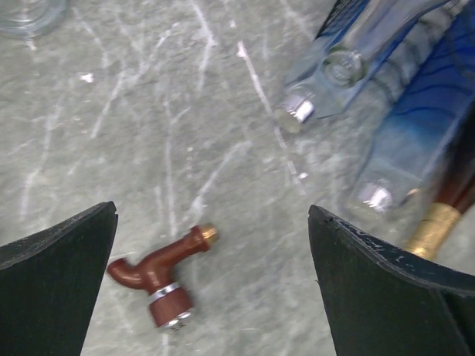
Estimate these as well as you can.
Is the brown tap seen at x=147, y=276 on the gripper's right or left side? left
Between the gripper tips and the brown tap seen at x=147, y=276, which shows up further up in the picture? the gripper tips
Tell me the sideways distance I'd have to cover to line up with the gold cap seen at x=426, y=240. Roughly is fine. right: 20cm
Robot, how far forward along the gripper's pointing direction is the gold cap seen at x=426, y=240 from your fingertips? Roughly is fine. 8cm
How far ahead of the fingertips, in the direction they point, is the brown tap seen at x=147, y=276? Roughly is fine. 4cm
